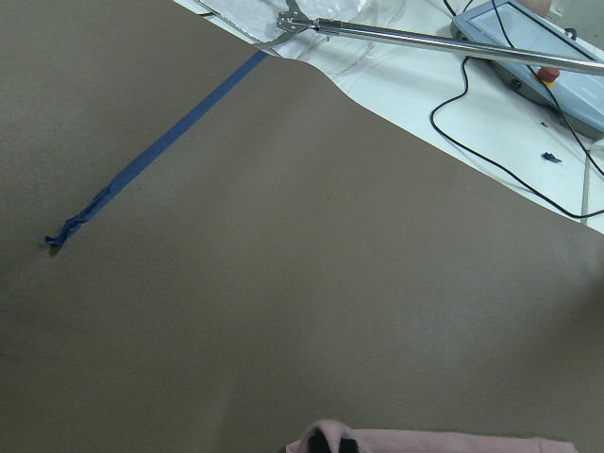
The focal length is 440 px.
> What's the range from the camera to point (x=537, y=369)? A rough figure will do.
0.29 m
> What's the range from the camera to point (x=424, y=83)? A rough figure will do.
0.63 m
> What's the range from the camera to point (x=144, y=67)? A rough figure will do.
0.35 m
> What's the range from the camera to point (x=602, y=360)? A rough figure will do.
0.31 m
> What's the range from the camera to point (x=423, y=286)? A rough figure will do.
0.30 m
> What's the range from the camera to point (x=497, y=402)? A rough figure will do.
0.27 m
